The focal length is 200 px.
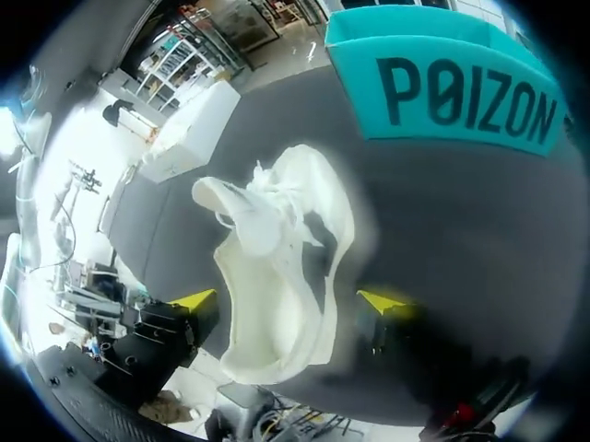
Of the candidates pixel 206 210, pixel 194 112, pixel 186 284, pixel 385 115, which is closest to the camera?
pixel 385 115

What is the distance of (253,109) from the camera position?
0.460 meters

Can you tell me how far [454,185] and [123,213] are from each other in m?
1.447

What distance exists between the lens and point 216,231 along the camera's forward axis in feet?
1.143

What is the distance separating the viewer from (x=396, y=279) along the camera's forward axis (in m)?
0.184

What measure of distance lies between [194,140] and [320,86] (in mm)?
333

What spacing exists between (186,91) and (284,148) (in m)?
2.465

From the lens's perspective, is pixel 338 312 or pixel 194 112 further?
pixel 194 112

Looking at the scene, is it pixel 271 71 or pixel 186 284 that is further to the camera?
pixel 271 71

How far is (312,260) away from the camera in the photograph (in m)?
0.232

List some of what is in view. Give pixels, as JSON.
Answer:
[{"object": "shoe", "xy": [277, 277]}]

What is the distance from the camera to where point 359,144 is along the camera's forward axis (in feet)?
0.867

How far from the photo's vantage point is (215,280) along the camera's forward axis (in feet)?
1.019

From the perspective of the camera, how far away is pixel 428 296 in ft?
0.520

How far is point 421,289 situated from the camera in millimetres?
165

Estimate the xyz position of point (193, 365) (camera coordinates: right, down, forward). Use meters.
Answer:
(-0.814, 1.208, 1.182)

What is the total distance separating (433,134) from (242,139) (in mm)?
390

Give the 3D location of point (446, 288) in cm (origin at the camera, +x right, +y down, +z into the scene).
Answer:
(17.0, 7.1, 15.0)
